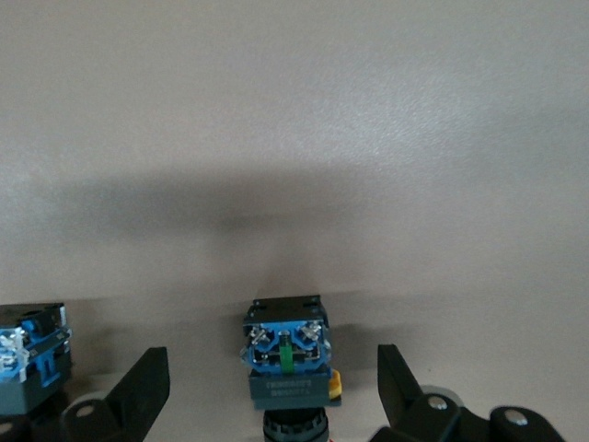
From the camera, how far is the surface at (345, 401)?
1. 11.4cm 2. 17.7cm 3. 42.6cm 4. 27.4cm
2.
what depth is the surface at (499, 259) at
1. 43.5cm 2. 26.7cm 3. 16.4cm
3.
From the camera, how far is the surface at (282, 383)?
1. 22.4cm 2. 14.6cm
2.
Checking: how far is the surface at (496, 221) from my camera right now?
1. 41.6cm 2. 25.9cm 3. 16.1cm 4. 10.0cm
3.
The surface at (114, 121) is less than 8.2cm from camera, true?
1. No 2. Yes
1.
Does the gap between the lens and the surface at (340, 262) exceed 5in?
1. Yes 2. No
1.
